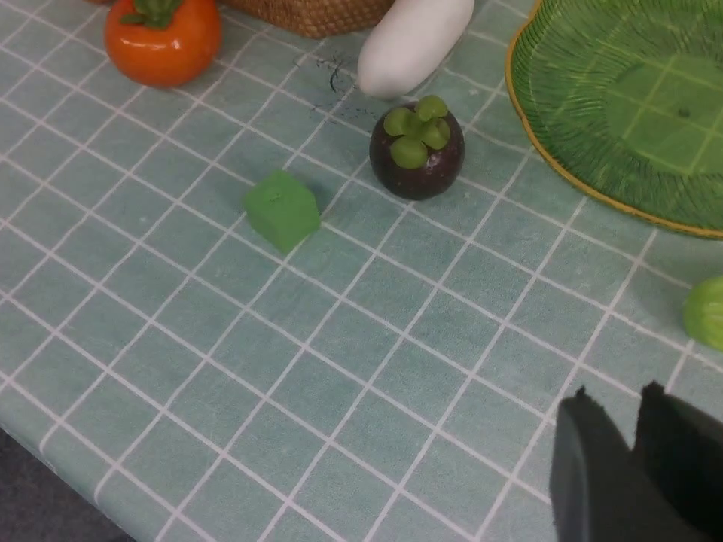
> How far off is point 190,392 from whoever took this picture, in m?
Depth: 0.412 meters.
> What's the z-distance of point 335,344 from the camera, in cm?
Approximately 42.1 centimeters.
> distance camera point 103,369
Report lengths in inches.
Point 103,369 sits about 16.7 inches away.
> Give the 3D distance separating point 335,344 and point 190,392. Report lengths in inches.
Around 3.7 inches.
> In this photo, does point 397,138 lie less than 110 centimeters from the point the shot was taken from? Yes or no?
yes
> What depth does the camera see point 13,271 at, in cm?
46.5 centimeters, roughly.
